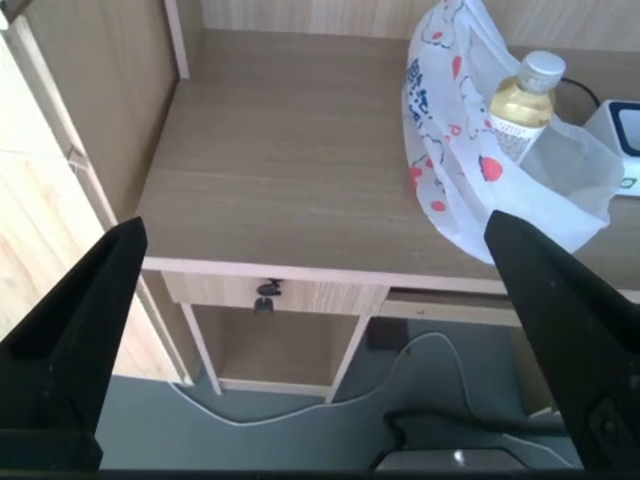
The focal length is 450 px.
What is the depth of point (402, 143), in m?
0.60
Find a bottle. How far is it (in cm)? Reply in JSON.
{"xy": [523, 99], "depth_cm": 43.3}
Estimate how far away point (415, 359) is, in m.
1.14
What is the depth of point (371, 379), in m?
1.11
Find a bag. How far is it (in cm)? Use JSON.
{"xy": [562, 178], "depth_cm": 53.4}
